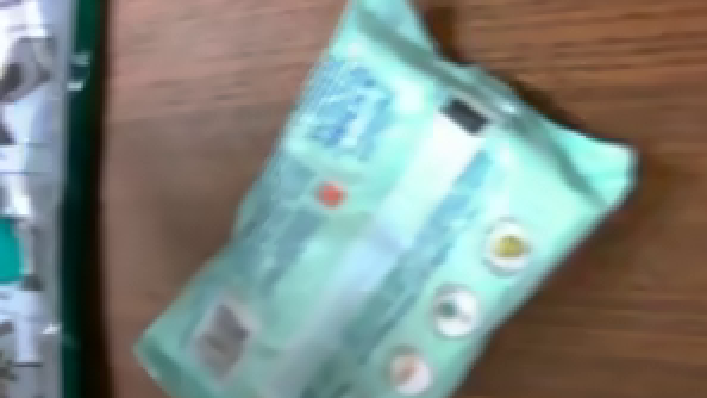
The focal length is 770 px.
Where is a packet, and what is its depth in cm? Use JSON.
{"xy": [429, 194], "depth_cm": 17.8}
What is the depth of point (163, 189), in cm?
24.6
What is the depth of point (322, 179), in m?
0.191
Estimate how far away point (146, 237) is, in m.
0.250
